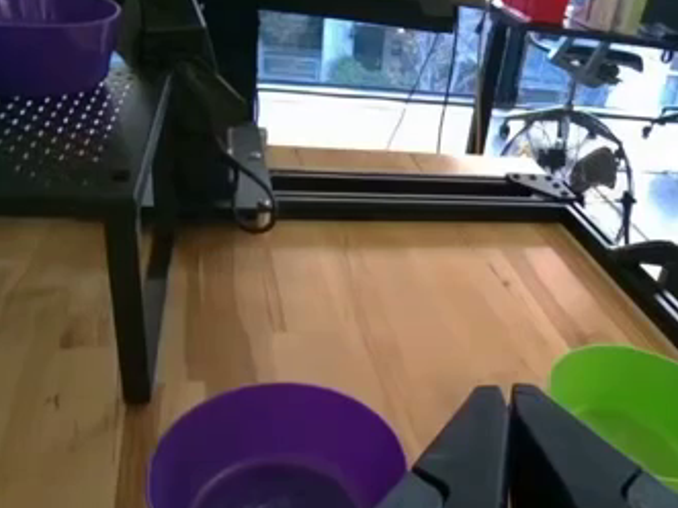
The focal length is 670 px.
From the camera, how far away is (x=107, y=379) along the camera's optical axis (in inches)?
16.72

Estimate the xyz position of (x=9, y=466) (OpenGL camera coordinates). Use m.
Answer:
(-0.167, -0.109, -0.362)

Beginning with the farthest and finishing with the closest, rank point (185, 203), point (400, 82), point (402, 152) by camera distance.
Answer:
1. point (400, 82)
2. point (402, 152)
3. point (185, 203)

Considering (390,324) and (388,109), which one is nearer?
(390,324)

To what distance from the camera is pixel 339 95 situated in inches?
140.13

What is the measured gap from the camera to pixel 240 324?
1.589 feet

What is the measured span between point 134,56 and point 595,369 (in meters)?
0.405

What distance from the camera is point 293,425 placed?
1.196ft

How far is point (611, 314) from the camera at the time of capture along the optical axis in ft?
1.767

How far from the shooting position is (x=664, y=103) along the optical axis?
3.821 m

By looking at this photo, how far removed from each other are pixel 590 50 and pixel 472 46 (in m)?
0.603

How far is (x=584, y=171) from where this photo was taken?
7.503ft

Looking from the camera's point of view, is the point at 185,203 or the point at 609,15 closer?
the point at 185,203

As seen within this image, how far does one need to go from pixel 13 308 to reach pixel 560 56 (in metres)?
3.094

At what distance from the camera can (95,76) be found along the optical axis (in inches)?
18.22

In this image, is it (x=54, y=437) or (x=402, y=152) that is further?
(x=402, y=152)

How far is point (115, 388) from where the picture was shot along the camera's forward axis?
1.371 ft

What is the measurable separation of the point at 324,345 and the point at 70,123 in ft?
0.676

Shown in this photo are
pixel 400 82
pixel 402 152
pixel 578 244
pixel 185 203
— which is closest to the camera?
pixel 185 203

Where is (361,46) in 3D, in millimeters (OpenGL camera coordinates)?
(128, 1045, -3441)

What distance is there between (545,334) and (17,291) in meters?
0.383

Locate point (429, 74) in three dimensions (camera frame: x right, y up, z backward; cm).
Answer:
(48.1, 93.4, -350.0)

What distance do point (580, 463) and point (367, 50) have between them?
354.3cm
